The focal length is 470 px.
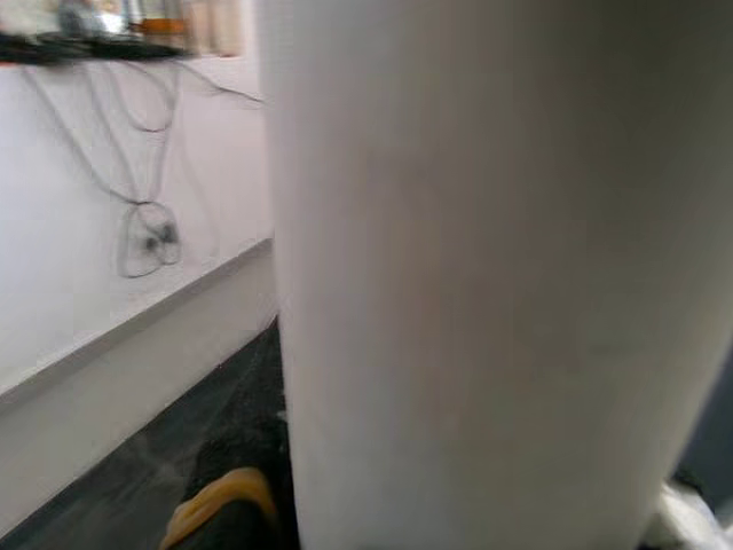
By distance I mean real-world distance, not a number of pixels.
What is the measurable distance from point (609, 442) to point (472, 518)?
18mm

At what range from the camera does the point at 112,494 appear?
0.24 metres

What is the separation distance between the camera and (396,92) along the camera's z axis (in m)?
0.04

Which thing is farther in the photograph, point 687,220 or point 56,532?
point 56,532

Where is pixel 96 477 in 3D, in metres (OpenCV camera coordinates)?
(-0.149, 0.113, 0.251)

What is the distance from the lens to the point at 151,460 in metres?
0.26

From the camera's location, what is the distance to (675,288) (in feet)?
0.15

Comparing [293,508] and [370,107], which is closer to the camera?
[370,107]

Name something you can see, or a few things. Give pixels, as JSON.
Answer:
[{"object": "white wall", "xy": [116, 182]}]

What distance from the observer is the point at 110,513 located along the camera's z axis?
23.4 cm

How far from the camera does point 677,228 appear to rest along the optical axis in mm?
42

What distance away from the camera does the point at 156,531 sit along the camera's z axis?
0.748 feet

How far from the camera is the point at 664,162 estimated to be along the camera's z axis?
0.04m

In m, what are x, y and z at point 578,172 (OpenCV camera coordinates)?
(0.018, -0.008, 0.039)

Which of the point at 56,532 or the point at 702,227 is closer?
the point at 702,227

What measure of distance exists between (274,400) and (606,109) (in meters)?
0.05
